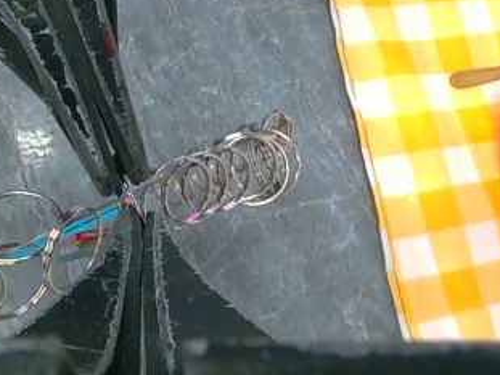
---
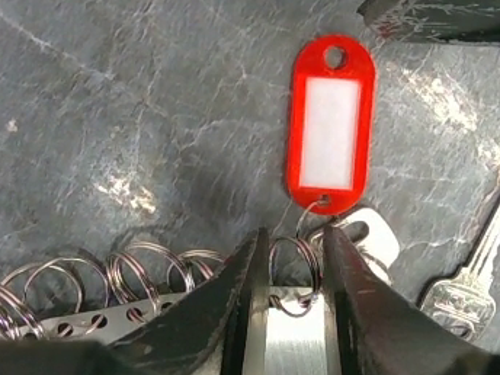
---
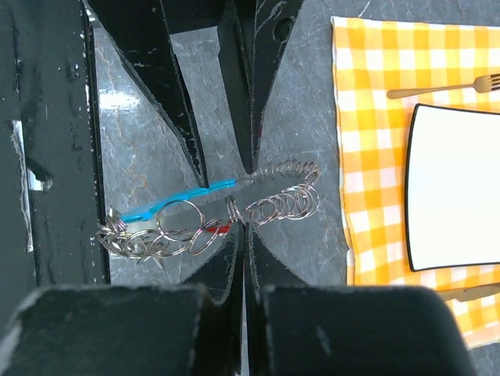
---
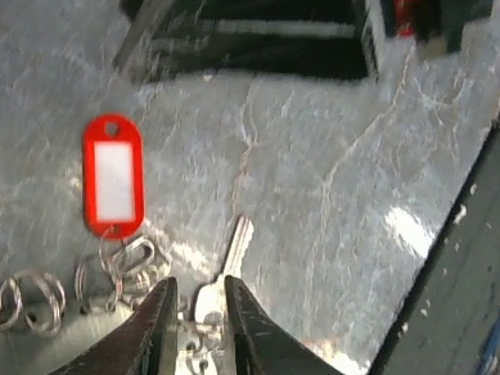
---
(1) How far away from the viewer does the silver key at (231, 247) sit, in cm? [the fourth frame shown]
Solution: About 22 cm.
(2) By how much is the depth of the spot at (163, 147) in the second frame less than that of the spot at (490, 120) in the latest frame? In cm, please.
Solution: 15 cm.
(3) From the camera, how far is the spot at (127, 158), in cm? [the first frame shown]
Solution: About 13 cm.
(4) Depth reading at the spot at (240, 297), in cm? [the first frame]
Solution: About 37 cm.
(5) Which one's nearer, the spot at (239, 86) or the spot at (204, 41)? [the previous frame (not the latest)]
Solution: The spot at (239, 86).
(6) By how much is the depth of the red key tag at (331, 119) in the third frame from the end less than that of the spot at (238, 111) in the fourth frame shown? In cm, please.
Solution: 7 cm.
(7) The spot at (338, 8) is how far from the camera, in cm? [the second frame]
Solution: About 15 cm.
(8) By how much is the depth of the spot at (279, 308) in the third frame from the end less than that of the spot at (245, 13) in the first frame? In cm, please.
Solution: 24 cm.
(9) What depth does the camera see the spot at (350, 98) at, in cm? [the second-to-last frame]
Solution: About 38 cm.
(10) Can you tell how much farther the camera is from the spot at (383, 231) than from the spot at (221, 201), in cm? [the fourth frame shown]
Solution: About 4 cm.
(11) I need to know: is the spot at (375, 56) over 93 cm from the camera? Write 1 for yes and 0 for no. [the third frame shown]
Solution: 0
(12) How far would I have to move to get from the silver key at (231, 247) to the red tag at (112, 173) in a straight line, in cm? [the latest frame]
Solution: About 6 cm.
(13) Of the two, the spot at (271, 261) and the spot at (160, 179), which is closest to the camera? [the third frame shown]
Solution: The spot at (271, 261).
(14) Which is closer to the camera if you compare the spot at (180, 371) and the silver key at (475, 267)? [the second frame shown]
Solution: The spot at (180, 371).
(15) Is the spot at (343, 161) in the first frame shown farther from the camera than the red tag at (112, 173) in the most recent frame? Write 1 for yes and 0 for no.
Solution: 1
